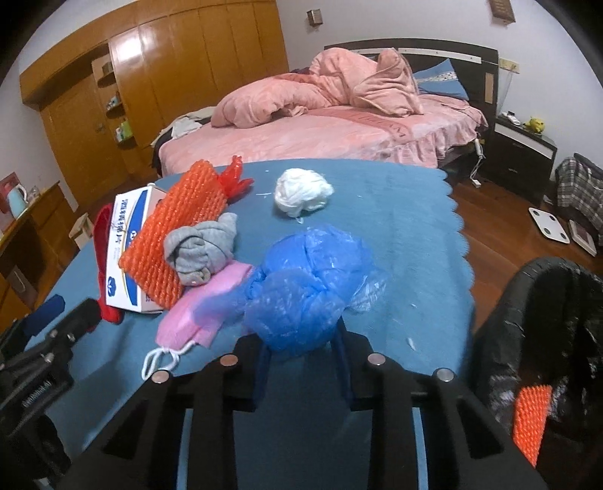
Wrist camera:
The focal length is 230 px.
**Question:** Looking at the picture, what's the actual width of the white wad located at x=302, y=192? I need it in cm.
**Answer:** About 5.2 cm.

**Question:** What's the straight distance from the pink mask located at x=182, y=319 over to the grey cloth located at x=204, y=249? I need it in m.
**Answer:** About 0.052 m.

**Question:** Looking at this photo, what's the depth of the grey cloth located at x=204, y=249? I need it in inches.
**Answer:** About 6.0 in.

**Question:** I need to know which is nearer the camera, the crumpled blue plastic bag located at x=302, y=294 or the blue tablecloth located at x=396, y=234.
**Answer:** The crumpled blue plastic bag.

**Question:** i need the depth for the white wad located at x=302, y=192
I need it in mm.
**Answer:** About 207 mm.

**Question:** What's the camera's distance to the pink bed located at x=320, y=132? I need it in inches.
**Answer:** About 25.0 in.

